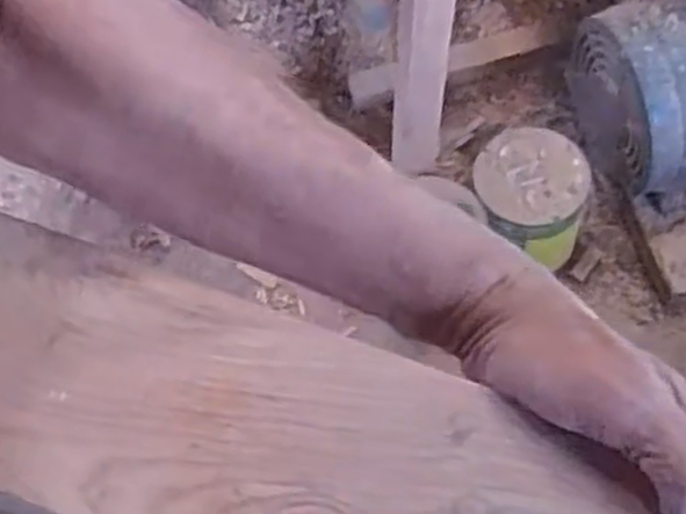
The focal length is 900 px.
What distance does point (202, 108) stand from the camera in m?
0.334

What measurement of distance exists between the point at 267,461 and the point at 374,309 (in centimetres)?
7.3

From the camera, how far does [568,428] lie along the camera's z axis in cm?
30.6

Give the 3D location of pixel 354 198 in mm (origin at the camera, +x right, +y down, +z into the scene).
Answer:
(5, -21, 333)

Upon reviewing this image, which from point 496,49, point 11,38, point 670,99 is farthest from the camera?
point 496,49

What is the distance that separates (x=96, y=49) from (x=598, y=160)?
3.708ft

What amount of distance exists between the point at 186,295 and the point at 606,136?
3.597ft

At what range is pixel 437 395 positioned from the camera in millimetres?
327

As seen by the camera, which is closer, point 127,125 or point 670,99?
point 127,125

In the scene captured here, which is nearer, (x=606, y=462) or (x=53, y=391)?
(x=606, y=462)

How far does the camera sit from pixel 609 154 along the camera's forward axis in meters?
1.333

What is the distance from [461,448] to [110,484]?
12.4cm

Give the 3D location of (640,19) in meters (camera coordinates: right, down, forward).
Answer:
(0.387, -0.310, 1.161)

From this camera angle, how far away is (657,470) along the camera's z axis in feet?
0.920

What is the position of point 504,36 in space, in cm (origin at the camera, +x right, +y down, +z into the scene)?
(25.3, -34.5, 141.0)

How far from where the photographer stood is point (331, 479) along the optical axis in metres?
0.313

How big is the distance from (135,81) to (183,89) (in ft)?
0.056

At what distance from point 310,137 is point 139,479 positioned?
0.457 ft

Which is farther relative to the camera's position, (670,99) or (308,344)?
(670,99)

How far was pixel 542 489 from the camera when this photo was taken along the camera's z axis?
0.305 meters

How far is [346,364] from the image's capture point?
33.8cm

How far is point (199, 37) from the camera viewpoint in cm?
34.8

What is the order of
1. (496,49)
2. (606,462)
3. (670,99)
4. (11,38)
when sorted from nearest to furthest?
(606,462) < (11,38) < (670,99) < (496,49)
